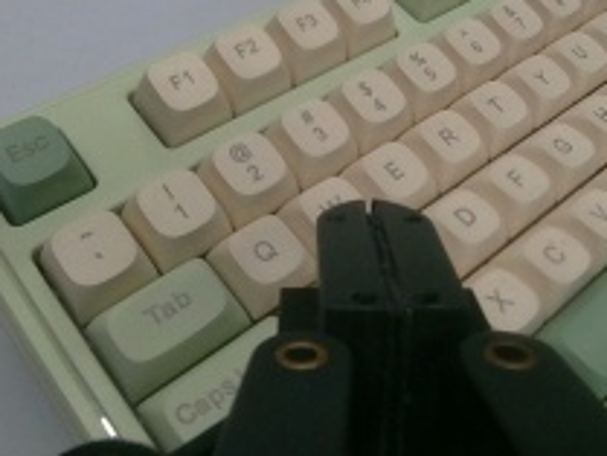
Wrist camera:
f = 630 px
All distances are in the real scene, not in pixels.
| the point at column 85, row 21 distance from the point at column 486, row 367 | 19 centimeters |
| the point at column 265, row 402 z distance from camera | 6 centimeters |
| nearest to cam (the point at column 567, row 274|the point at column 486, row 367) | the point at column 486, row 367 |
